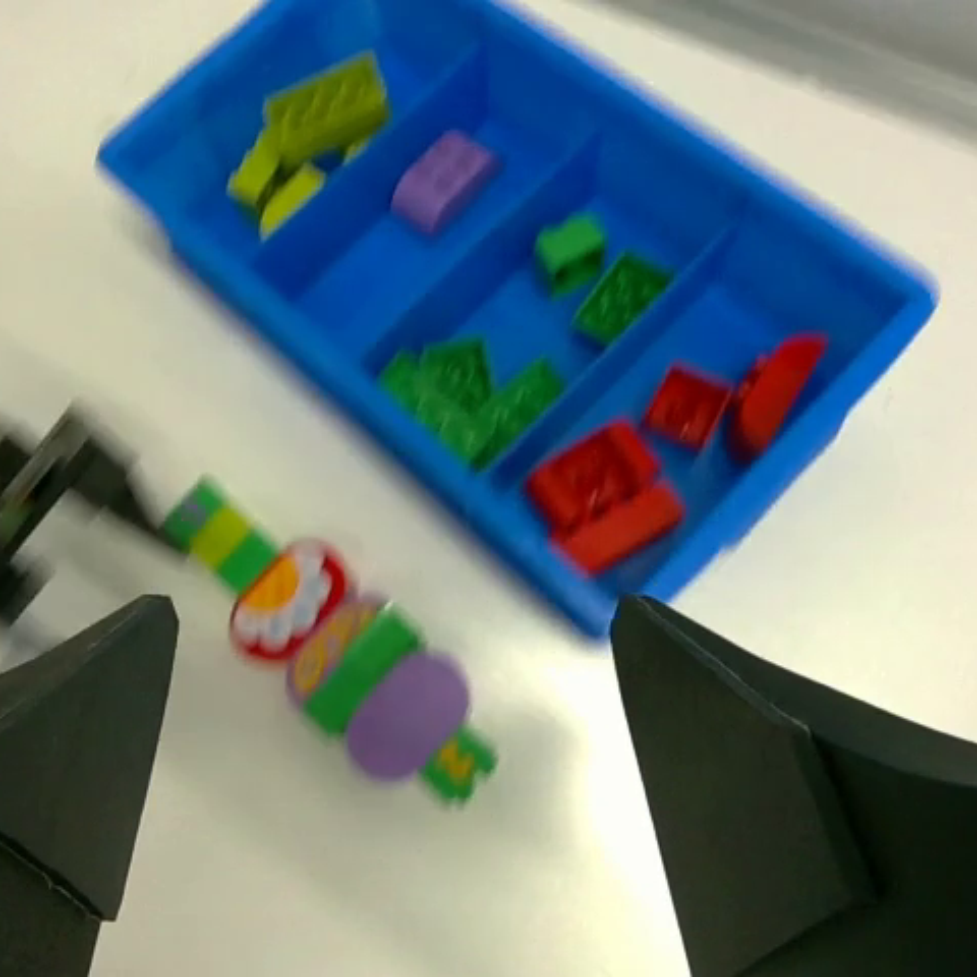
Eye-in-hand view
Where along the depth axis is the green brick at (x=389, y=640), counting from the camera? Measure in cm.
35.6
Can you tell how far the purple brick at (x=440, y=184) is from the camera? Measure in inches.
17.0
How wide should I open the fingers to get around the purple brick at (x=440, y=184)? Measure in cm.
3.5
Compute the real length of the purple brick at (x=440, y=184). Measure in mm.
58
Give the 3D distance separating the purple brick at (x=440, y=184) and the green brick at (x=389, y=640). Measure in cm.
24.7
